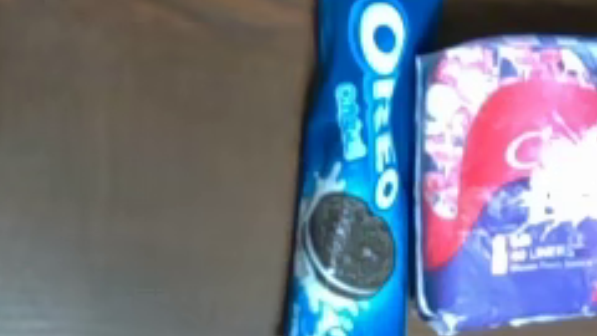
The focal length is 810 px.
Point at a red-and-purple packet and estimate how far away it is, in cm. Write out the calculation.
Location: (553, 115)
Endpoints: (557, 38), (557, 319)
Size in pixels = 319 - 38 = 281 px
Physical size ~ 12.0 cm
Distance from the camera = focal length * physical size / size in pixels = 810 * 12.0 / 281 = 34.6 cm
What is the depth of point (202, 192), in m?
0.349
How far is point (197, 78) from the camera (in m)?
0.344
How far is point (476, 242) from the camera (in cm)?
33.6
